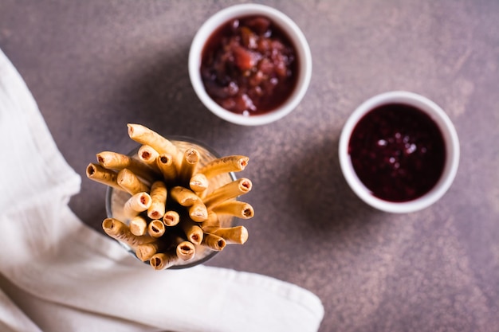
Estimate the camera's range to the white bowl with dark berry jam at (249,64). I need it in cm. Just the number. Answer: 58
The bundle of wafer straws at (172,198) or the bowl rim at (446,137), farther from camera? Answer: bowl rim
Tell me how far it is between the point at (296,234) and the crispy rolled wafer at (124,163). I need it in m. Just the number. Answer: 0.18
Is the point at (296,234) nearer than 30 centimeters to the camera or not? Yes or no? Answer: No.
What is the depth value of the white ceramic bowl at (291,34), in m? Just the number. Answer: 0.59
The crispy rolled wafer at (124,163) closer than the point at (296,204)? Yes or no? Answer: Yes.
